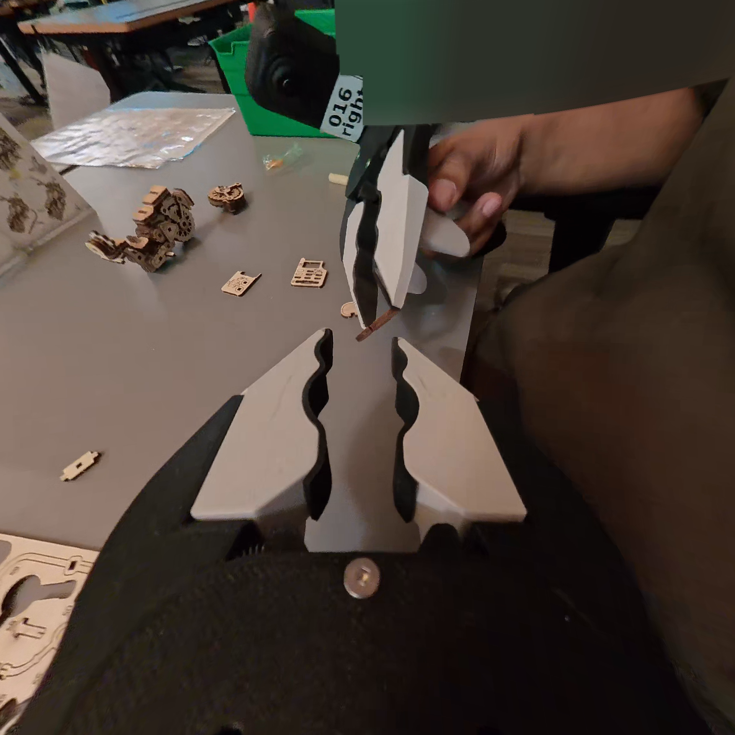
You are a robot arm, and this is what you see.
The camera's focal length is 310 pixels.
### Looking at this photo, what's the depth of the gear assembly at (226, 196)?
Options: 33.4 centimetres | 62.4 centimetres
33.4 centimetres

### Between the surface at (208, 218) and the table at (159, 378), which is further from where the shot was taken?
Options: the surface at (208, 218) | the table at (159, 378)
the surface at (208, 218)

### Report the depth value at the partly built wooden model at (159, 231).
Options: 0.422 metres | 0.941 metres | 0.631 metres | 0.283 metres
0.283 metres

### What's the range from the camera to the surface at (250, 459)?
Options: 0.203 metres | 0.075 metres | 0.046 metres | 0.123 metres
0.075 metres

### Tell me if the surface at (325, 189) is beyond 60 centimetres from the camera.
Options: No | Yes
No

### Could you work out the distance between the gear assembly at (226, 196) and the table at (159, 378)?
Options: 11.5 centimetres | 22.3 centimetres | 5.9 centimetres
22.3 centimetres

